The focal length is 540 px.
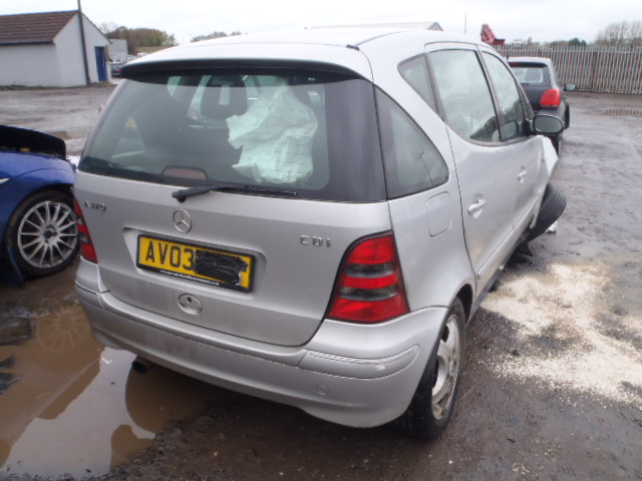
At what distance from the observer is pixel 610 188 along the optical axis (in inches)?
293

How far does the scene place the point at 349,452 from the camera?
2553 mm

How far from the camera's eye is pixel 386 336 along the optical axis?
2039 mm

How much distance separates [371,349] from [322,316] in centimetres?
22

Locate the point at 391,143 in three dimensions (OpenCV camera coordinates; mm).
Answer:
(273, -374, 2090)

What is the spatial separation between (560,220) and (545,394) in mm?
3613

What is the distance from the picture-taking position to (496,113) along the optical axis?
3393 millimetres

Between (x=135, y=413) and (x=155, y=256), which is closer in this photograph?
(x=155, y=256)

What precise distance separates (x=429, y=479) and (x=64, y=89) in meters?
34.4

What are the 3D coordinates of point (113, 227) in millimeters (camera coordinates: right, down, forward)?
(-914, -55, 2385)

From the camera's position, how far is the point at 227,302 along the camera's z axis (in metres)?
2.15

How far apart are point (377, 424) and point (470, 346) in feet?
4.99

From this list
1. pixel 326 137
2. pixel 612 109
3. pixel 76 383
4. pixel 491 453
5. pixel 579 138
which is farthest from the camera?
pixel 612 109

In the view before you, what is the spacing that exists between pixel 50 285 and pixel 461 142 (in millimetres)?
3367

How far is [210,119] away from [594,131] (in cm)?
1260

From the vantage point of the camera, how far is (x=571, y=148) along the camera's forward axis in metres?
10.4

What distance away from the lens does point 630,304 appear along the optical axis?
4051mm

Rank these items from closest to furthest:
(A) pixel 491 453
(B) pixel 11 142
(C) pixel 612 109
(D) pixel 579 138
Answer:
(A) pixel 491 453, (B) pixel 11 142, (D) pixel 579 138, (C) pixel 612 109

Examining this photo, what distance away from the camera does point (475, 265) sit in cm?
277

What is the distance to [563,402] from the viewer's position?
114 inches

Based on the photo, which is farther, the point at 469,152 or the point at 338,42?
the point at 469,152

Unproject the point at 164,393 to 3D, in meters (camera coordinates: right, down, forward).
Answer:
(-0.86, 0.84, 2.96)

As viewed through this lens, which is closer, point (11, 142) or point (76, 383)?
point (76, 383)
